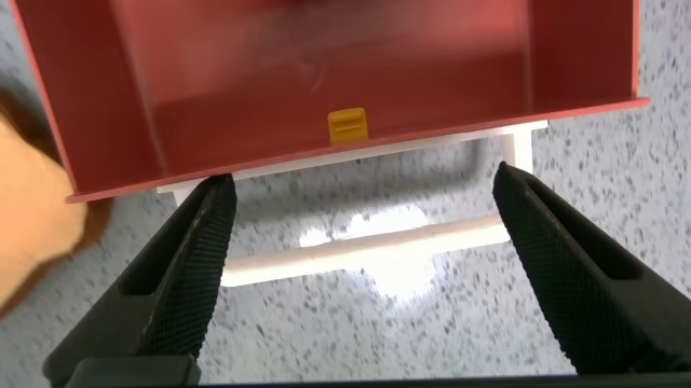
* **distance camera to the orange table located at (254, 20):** Orange table not found.
* **empty tray pixel:** (324, 65)
